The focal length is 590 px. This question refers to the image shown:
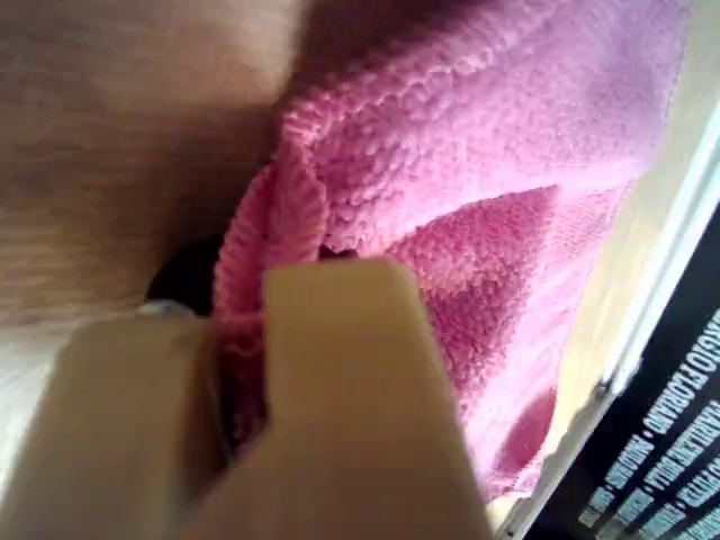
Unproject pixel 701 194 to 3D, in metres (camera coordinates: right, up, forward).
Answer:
(0.248, 0.058, 0.397)

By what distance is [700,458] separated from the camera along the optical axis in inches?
30.42

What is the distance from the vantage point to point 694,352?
0.634 metres

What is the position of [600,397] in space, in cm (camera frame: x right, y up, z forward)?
(28.8, -13.0, 64.2)

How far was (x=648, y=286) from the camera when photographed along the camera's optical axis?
0.491 metres

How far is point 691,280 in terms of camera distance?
1.859 feet

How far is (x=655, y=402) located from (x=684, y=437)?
0.067 m

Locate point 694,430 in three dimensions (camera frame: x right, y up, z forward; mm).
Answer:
(450, -190, 736)

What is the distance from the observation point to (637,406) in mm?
792

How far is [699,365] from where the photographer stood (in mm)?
643

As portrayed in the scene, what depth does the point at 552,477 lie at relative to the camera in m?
0.605

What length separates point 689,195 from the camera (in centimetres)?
39.4

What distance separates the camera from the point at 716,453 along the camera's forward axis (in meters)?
0.740
